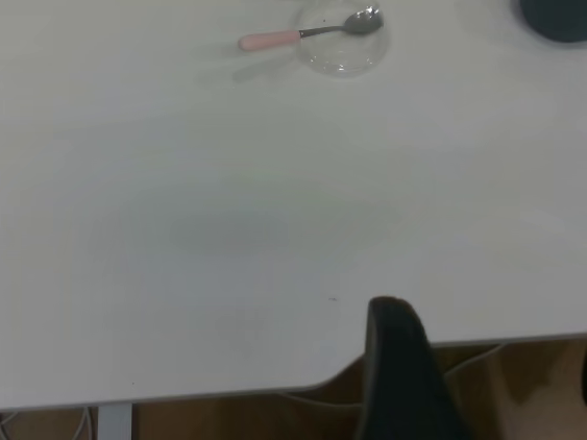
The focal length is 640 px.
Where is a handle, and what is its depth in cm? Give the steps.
Position in the image: (261, 41)
Edges: (239, 44), (300, 37)
Size in pixels = √((300 − 239)² + (44 − 37)²) = 61 px
Real size ≈ 5.6 cm
Depth = focal length × real size ÷ size in pixels = 640 × 5.6 ÷ 61 = 58.8 cm
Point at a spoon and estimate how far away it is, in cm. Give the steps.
Position in the image: (365, 22)
Edges: (244, 49), (381, 17)
Size in pixels = √((381 − 244)² + (49 − 17)²) = 141 px
Real size ≈ 13.2 cm
Depth = focal length × real size ÷ size in pixels = 640 × 13.2 ÷ 141 = 59.9 cm
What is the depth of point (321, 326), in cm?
47.3
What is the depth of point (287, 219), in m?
0.508
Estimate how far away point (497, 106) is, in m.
0.559
